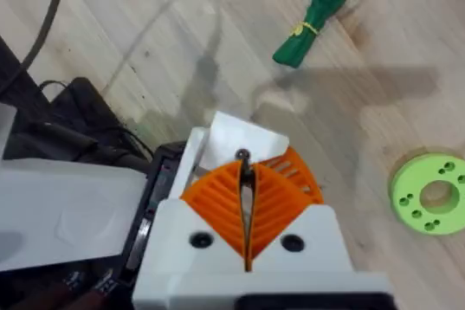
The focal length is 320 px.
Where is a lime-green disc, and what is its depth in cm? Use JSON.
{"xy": [442, 220], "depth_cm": 34.3}
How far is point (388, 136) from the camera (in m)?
0.354
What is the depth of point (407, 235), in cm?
37.2
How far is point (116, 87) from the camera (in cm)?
41.7
